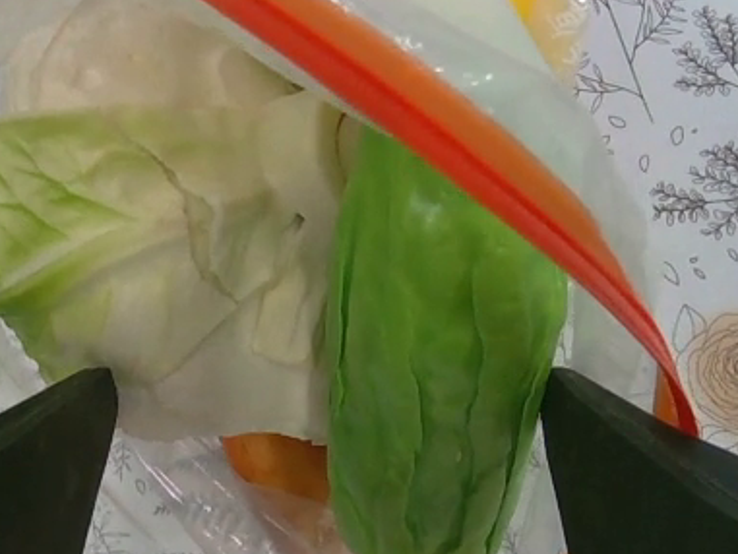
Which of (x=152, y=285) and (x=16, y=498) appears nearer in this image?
(x=16, y=498)

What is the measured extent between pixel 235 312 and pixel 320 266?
1.7 cm

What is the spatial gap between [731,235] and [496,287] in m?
0.177

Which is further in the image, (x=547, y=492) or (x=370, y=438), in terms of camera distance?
(x=547, y=492)

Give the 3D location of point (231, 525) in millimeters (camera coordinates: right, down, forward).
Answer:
(-47, 84, 253)

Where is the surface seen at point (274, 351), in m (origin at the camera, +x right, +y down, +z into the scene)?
(-0.017, 0.013, 0.136)

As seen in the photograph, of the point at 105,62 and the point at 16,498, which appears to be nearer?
the point at 16,498

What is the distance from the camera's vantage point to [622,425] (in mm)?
112

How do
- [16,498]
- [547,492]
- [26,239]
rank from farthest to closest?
[547,492]
[26,239]
[16,498]

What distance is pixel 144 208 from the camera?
5.03 inches

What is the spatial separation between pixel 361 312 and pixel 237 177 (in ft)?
0.103

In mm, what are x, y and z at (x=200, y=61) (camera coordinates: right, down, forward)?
(-29, -37, 129)

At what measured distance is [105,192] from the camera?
128 millimetres

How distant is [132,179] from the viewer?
0.421ft

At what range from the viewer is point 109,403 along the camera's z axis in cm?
14.3

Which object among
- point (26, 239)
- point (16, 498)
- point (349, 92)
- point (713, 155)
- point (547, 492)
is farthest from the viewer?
point (713, 155)

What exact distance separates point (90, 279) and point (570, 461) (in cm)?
8.8

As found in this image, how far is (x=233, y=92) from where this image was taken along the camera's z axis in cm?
12.9

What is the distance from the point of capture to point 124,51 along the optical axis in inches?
5.19

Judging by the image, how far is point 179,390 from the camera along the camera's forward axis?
13.8cm

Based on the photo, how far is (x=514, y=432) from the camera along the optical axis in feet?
0.429

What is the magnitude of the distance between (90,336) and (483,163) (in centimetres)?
8.2

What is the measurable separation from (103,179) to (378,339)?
0.178 feet
